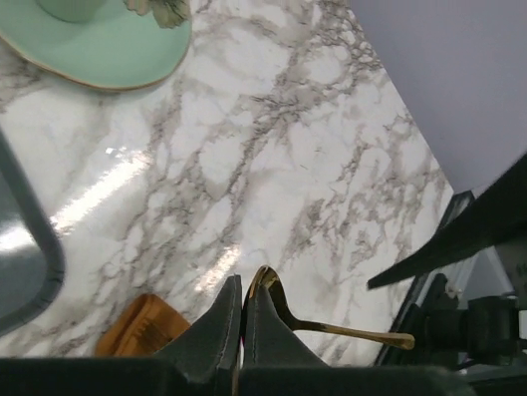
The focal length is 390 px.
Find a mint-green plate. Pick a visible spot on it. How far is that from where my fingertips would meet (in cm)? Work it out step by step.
Where the fingertips would meet: at (249, 292), depth ≈ 14.9 cm
Mint-green plate: at (119, 51), depth ≈ 35.7 cm
Ahead = object depth - fingertip depth = 35.7 - 14.9 = 20.8 cm
Right of the fingertips ≈ -13.0 cm
Down from the fingertips ≈ -19.6 cm
Distance = sqrt(ahead^2 + right^2 + down^2) = sqrt(20.8^2 + (-13.0)^2 + (-19.6)^2) = 31.4 cm
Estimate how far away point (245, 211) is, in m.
0.429
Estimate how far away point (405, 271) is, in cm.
21.1
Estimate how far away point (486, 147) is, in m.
0.669
